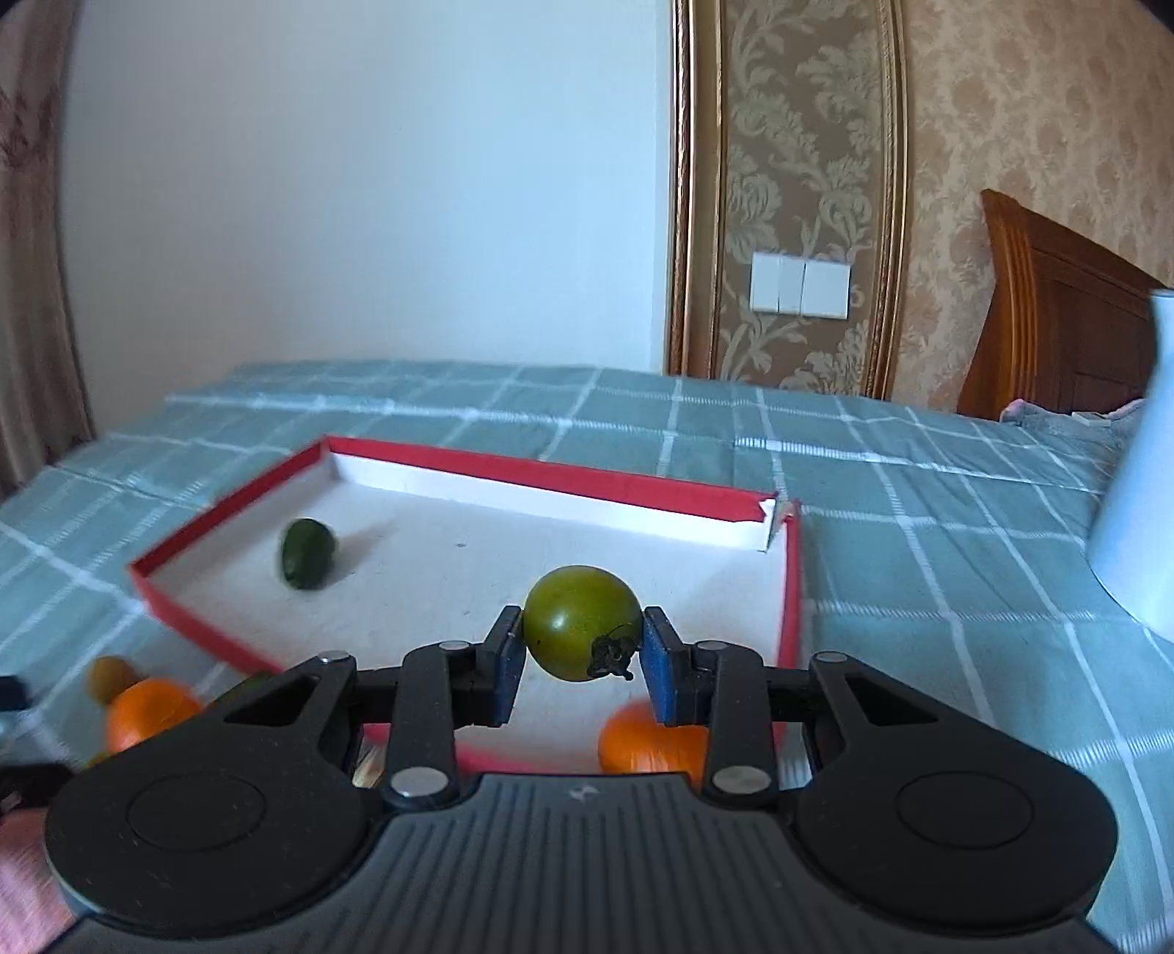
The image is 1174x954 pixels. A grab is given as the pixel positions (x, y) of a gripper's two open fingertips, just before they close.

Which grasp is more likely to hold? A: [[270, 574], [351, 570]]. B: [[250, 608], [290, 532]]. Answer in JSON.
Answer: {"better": "A", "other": "slips"}

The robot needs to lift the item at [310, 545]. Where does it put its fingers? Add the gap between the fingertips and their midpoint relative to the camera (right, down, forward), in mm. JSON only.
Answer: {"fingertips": [[266, 586], [360, 556]], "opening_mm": 57, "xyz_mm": [-146, 44, 271]}

